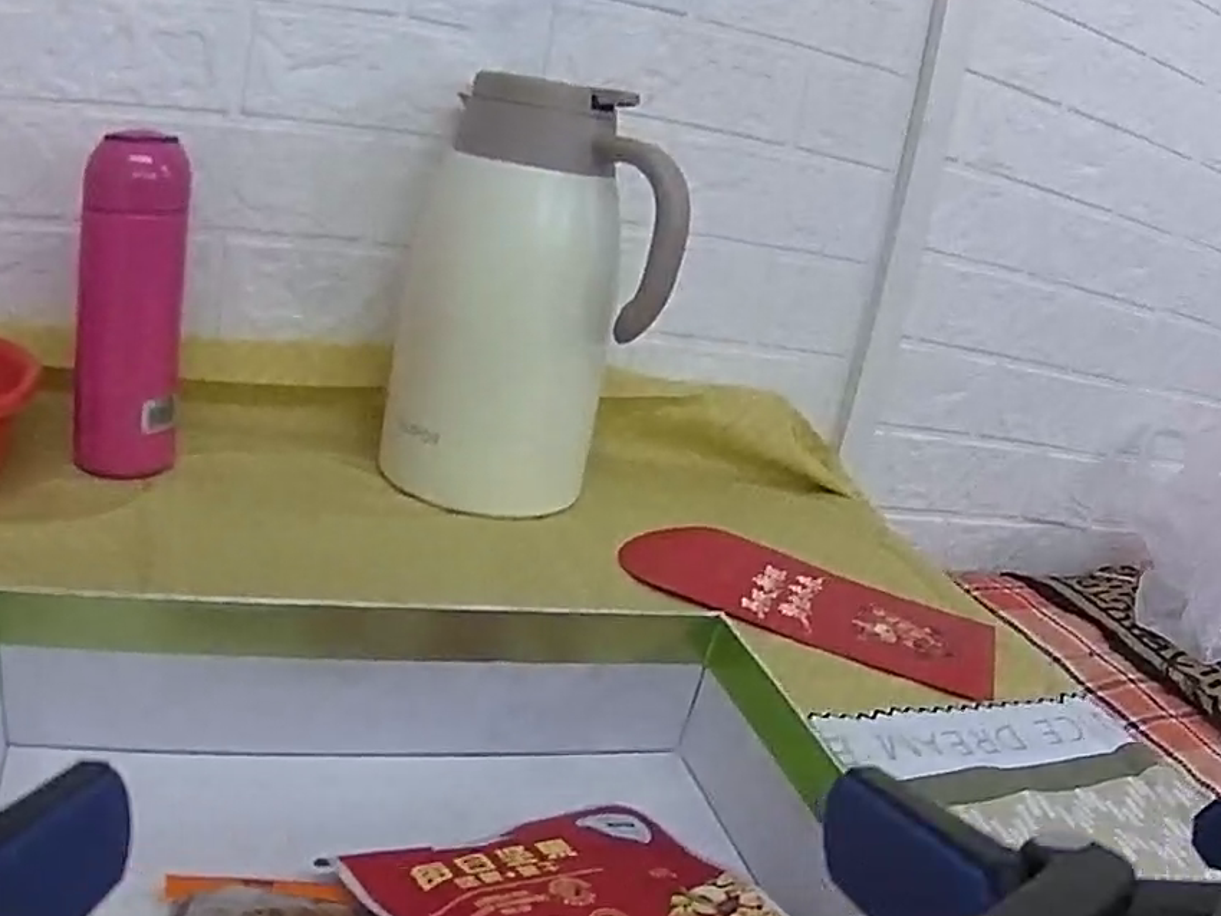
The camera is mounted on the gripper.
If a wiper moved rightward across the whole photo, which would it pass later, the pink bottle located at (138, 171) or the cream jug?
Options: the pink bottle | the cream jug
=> the cream jug
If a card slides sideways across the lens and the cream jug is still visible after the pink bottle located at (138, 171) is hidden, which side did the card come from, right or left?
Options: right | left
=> left
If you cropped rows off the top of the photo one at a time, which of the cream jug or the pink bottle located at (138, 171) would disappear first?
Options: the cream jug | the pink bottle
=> the pink bottle
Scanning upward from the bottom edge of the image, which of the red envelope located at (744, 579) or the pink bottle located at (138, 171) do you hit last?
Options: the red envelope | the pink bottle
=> the pink bottle
